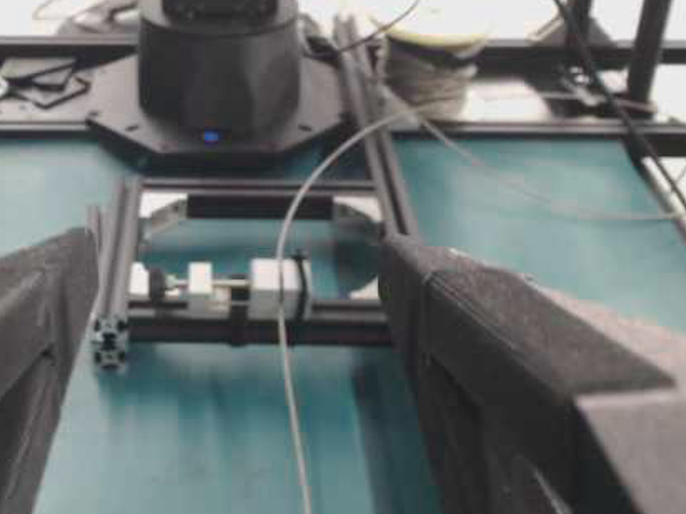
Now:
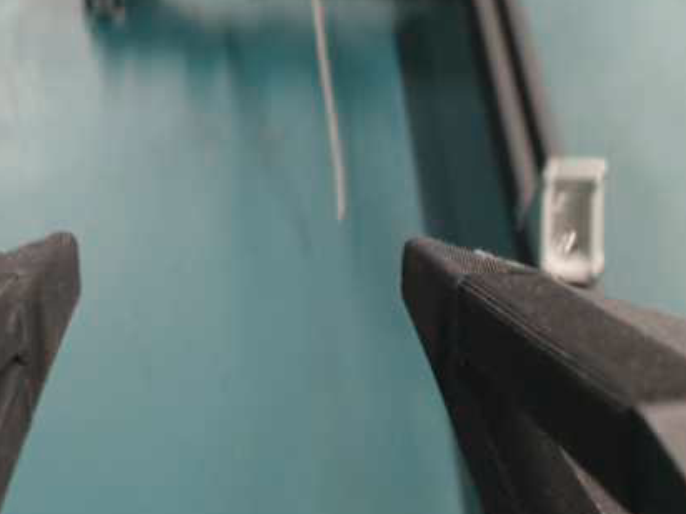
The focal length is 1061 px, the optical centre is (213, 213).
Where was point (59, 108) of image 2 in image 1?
[71, 449]
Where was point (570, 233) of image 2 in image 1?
out of view
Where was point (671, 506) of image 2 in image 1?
on the gripper
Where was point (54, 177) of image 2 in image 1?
[67, 508]
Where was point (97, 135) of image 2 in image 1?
[103, 471]
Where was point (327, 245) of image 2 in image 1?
out of view
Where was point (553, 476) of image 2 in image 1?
on the gripper
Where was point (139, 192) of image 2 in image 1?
out of view
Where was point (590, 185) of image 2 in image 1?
hidden
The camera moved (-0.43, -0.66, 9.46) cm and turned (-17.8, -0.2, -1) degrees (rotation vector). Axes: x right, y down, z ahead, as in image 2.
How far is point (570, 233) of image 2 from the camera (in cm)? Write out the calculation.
In image 1: out of view, so can't triangulate
Depth ≈ 34.9 cm
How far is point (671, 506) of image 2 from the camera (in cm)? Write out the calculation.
In image 1: it moves with the camera, so can't triangulate
Depth ≈ 8.8 cm
